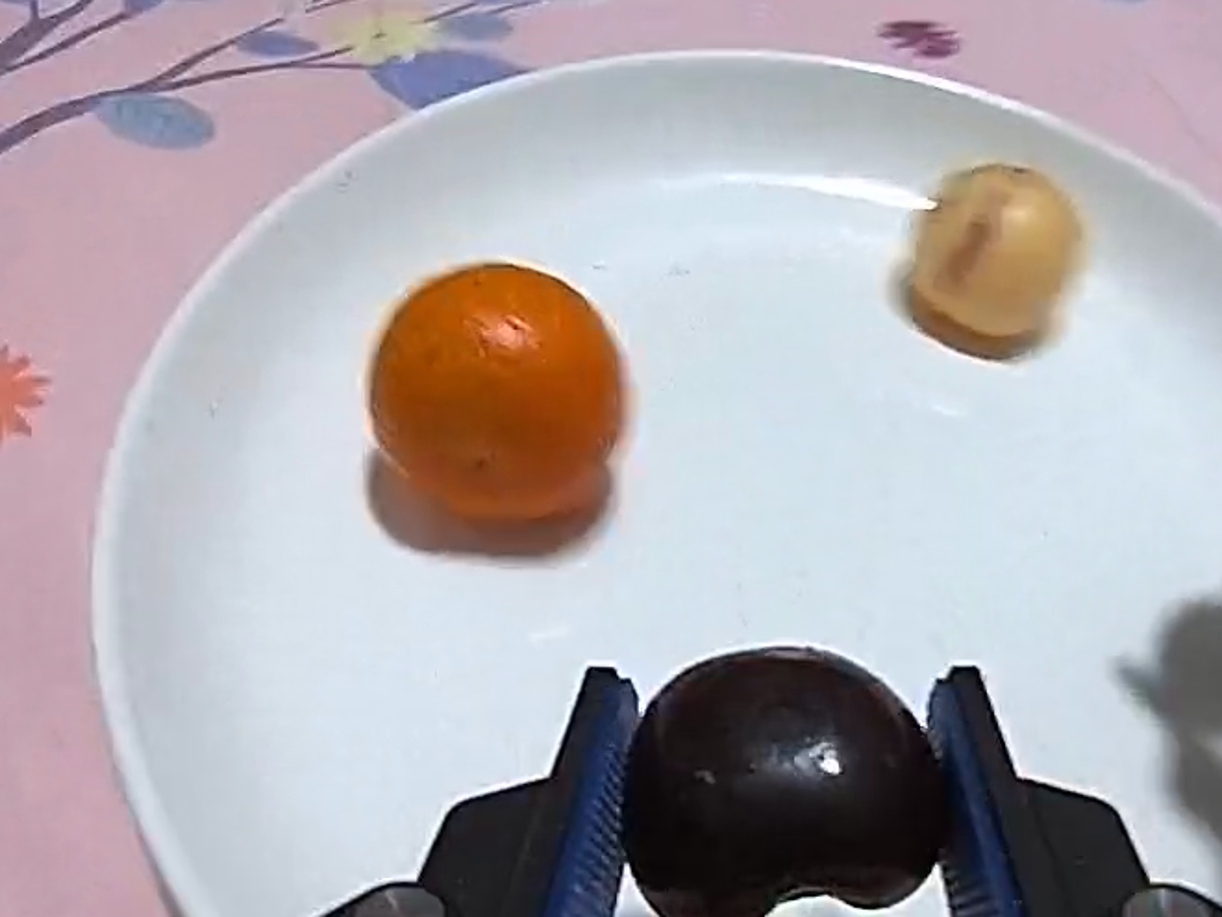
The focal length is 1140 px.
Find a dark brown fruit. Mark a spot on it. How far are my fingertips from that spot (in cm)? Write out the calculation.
Where the fingertips would meet: at (774, 721), depth: about 13.1 cm
Dark brown fruit: at (778, 771), depth: about 10.3 cm
Forward = object depth - fingertip depth = 10.3 - 13.1 = -2.8 cm
Right of the fingertips: about 0.0 cm
Down from the fingertips: about -0.3 cm
Distance = sqrt(forward^2 + right^2 + down^2) = sqrt((-2.8)^2 + 0.0^2 + (-0.3)^2) = 2.8 cm
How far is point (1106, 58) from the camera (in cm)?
37.5
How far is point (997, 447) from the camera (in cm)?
23.9
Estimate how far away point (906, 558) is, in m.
0.218
